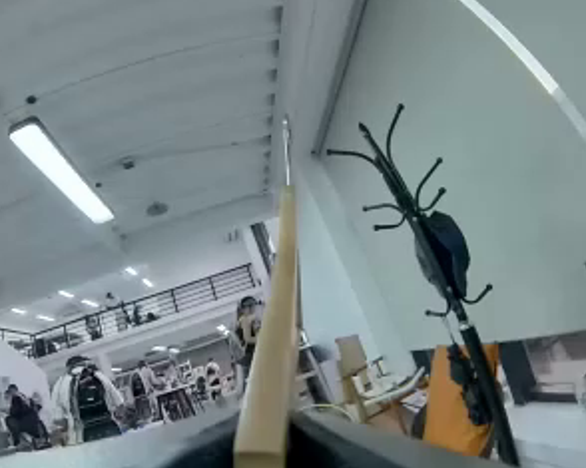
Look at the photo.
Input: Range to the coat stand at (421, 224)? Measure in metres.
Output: 0.93 m
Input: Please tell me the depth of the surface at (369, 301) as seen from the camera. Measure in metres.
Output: 2.31 m
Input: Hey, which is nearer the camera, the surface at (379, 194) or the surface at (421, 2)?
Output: the surface at (421, 2)
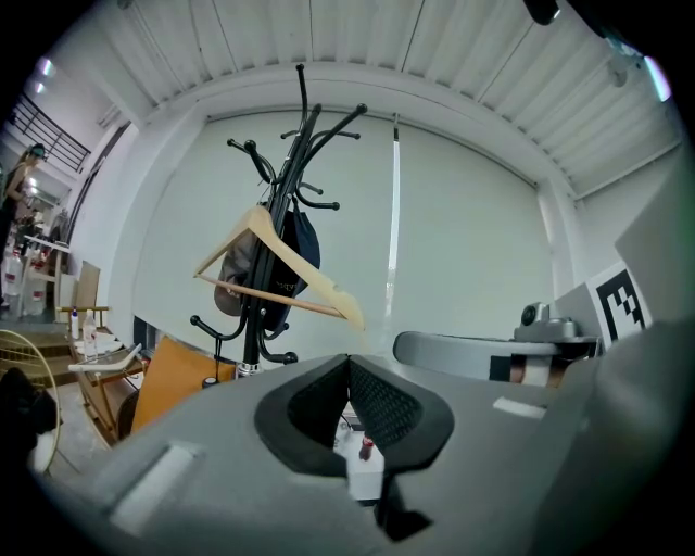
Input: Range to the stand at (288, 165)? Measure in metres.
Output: 0.32 m
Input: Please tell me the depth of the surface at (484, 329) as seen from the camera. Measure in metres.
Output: 0.81 m
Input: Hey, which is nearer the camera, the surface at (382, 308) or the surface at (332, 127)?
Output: the surface at (382, 308)
